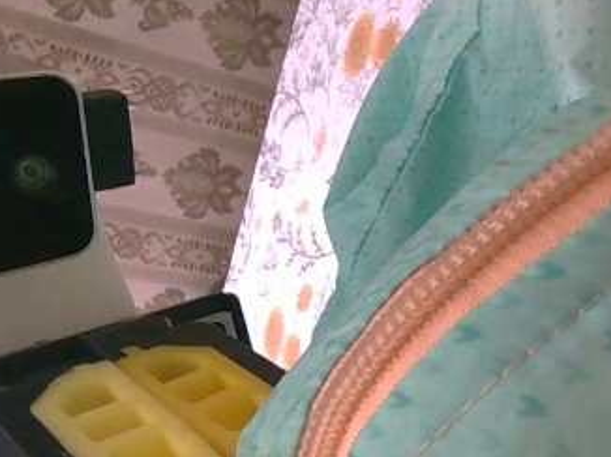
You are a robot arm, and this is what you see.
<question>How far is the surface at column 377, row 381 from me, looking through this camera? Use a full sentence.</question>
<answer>The camera's distance to the surface at column 377, row 381 comes out to 0.080 m.</answer>
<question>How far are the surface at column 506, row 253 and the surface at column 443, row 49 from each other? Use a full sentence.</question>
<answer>The direct distance between the surface at column 506, row 253 and the surface at column 443, row 49 works out to 0.268 m.</answer>
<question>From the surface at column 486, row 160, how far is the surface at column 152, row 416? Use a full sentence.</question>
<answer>Taking depth into account, the surface at column 486, row 160 and the surface at column 152, row 416 are 0.199 m apart.</answer>
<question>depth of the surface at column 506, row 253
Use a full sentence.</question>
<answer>From the lens, the surface at column 506, row 253 is about 0.077 m away.</answer>
